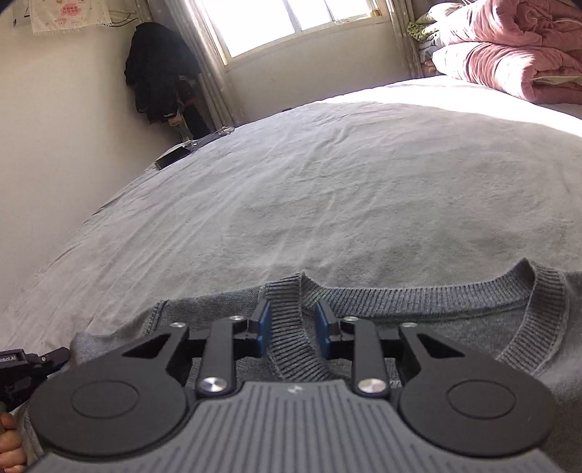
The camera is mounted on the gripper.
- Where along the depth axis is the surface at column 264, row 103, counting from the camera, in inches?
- I'd say 81.7 in.
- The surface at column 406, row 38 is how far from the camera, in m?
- The surface at column 406, row 38 sits about 1.387 m away.
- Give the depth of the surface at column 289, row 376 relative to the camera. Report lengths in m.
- Roughly 0.125 m.
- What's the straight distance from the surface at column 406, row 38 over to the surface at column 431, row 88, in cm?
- Close to 124.5 cm.
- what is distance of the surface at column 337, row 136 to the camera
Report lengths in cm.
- It's about 48.8 cm away.
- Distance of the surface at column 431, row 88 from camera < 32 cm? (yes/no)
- No
